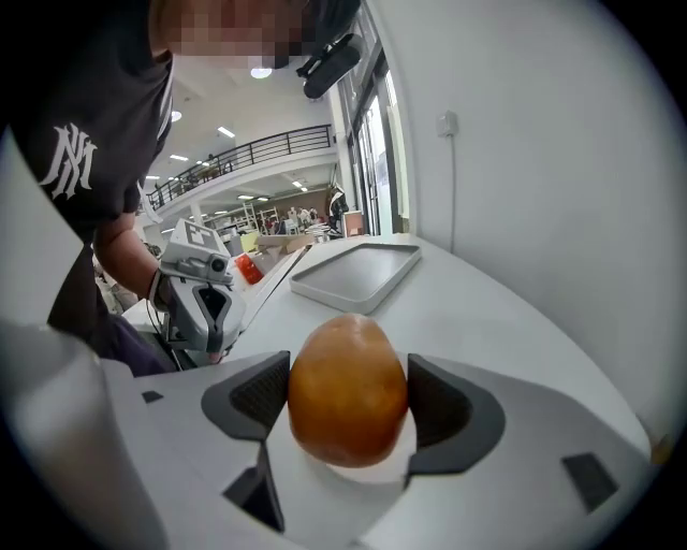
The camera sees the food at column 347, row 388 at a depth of 0.075m.
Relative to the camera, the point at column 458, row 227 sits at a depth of 0.565m.
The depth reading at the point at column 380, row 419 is 0.067m.
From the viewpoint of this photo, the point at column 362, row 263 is 0.508m away.
